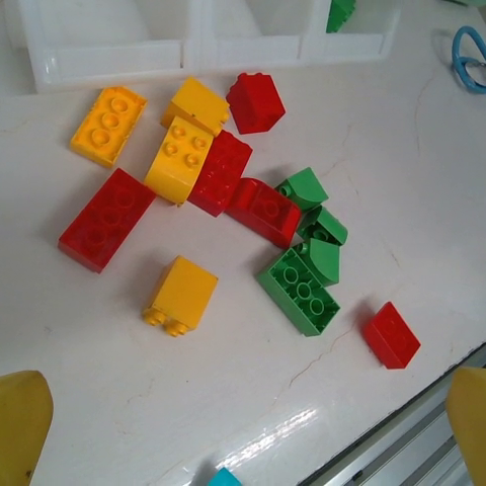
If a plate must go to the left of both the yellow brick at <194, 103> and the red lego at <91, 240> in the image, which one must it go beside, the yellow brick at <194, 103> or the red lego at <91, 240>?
the red lego
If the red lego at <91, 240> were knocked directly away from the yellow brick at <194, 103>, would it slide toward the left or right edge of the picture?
left
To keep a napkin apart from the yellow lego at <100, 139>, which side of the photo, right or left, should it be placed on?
right
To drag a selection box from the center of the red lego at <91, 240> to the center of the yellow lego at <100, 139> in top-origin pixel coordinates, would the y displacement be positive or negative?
negative
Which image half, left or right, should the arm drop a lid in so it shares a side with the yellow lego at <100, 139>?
left
